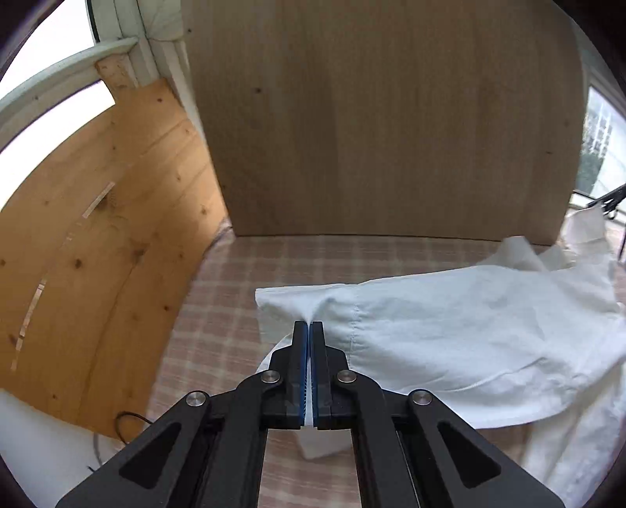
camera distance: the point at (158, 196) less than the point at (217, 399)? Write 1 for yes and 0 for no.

0

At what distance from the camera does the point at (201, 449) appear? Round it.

approximately 5 cm

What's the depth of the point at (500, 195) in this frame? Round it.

approximately 25 cm

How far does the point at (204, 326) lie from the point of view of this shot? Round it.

approximately 28 cm

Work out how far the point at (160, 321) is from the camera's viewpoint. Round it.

approximately 29 cm

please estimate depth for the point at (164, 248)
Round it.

approximately 31 cm

